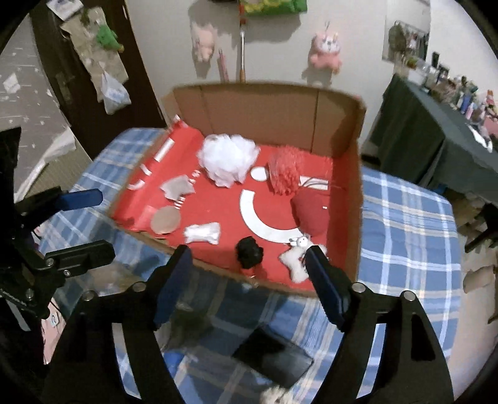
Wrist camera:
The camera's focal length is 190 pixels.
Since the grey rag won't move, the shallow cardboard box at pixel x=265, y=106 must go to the left in the image to meet it.
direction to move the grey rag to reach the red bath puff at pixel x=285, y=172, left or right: right
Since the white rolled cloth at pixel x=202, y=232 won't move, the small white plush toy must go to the left in the image to meet it.
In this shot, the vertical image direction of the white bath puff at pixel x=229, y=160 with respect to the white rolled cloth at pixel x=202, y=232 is up.
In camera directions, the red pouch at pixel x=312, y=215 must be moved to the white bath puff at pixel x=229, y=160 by 0.11 m left, 0.08 m up and 0.04 m forward.
